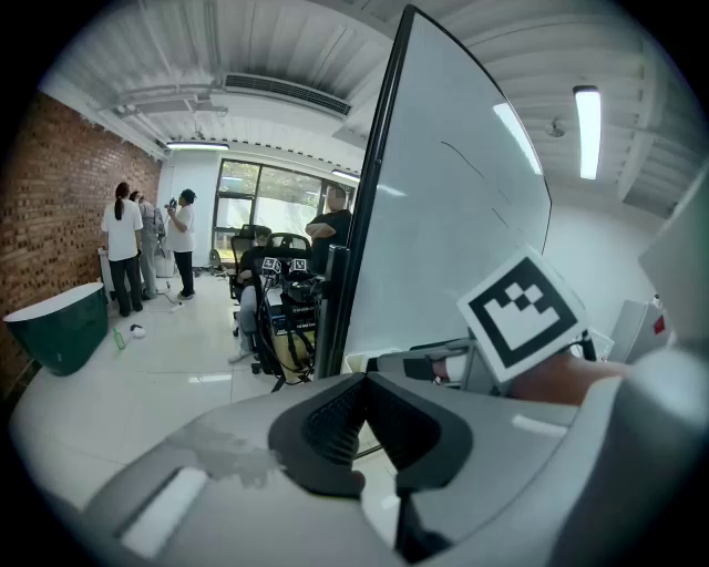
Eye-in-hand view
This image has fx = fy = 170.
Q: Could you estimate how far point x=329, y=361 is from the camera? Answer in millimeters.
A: 245 mm
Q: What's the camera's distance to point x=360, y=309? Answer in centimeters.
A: 24.8 cm
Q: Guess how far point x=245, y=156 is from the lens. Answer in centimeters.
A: 213.6 cm
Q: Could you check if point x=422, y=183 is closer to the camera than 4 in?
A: no
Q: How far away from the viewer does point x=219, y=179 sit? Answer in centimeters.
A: 211.3 cm
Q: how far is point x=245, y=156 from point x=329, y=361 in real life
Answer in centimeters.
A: 352.2 cm
